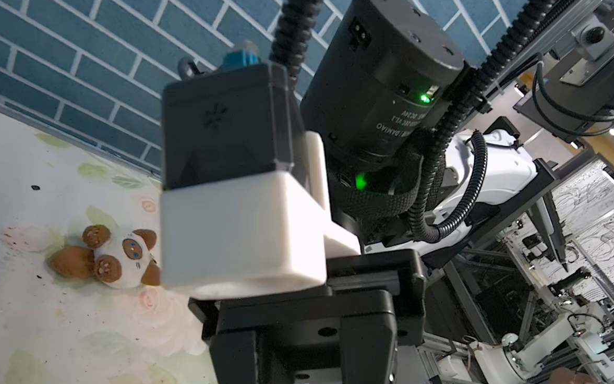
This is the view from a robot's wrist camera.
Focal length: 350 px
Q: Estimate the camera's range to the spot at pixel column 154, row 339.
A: 39.2 centimetres
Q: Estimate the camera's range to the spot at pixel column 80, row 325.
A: 35.3 centimetres
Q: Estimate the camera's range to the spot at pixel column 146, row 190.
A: 54.6 centimetres
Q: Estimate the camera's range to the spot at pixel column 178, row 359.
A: 39.4 centimetres
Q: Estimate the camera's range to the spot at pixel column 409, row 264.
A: 13.8 centimetres
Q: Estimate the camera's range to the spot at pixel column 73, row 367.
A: 32.2 centimetres
